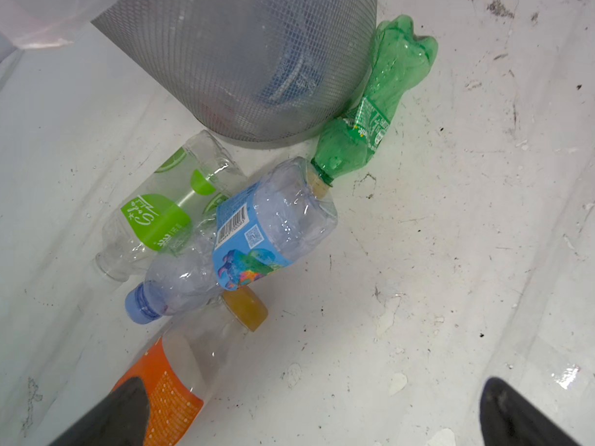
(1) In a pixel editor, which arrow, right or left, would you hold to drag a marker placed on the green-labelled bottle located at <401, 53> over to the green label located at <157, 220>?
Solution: left
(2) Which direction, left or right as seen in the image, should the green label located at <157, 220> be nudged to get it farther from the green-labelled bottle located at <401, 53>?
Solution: left
